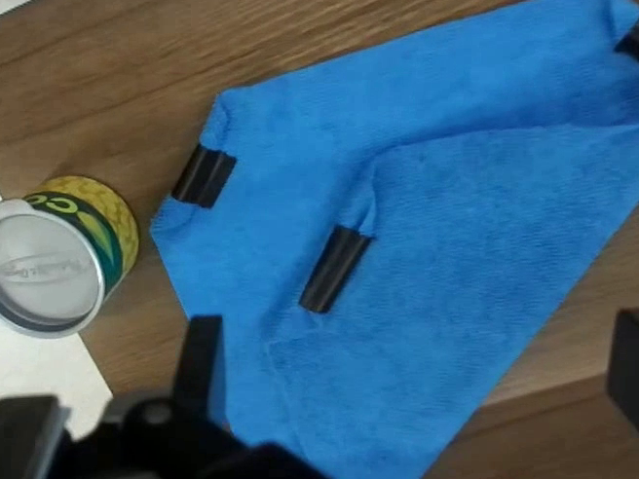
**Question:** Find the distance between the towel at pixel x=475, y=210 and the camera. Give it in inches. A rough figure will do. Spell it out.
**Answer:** thirteen inches

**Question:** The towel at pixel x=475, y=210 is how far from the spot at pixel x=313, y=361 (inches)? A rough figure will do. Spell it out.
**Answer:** five inches

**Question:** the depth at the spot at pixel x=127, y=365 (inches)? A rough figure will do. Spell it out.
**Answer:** sixteen inches

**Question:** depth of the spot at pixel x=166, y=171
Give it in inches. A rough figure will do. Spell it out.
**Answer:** fourteen inches

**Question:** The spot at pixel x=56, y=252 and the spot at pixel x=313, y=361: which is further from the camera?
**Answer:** the spot at pixel x=313, y=361

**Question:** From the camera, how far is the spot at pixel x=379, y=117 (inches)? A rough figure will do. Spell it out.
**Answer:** thirteen inches

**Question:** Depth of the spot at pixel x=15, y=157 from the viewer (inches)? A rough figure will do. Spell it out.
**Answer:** fourteen inches

